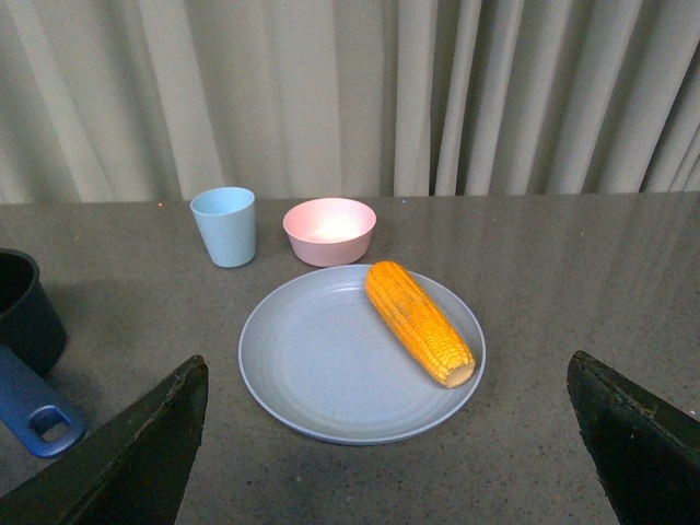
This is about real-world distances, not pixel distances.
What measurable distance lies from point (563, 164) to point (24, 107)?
0.860 metres

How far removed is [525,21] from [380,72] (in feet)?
0.674

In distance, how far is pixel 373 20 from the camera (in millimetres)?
587

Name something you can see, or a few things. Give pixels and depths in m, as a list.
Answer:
- corn (421, 321): 0.393 m
- plate (318, 361): 0.411 m

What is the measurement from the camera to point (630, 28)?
0.571 metres

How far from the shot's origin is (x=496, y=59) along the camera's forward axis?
23.35 inches

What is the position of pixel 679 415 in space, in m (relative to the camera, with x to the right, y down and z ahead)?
(0.058, 0.026, 0.076)

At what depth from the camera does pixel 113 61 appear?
2.014 ft

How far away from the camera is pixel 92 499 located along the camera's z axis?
0.061m

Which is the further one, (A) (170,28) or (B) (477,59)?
(B) (477,59)

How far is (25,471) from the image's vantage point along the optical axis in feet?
1.080

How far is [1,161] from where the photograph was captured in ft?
2.261

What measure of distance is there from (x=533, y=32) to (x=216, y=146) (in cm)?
48.2

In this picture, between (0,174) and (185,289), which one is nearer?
(185,289)

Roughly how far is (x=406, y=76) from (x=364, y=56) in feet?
0.212

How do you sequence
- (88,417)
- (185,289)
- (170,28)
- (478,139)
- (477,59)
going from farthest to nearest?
1. (478,139)
2. (477,59)
3. (170,28)
4. (185,289)
5. (88,417)

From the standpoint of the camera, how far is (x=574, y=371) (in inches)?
3.82

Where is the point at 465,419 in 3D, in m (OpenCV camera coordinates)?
(0.096, 0.126, 0.361)
